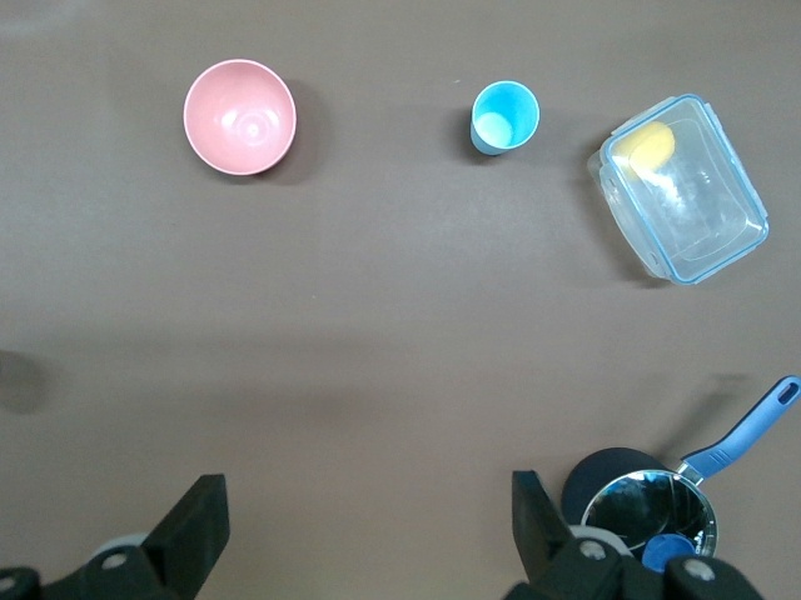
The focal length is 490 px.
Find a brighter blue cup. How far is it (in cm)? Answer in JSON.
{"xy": [505, 121], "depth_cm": 61.8}
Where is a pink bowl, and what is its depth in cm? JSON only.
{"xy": [240, 118], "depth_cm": 60.6}
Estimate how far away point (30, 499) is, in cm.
66.5
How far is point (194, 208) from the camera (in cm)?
63.0
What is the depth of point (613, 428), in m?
0.664
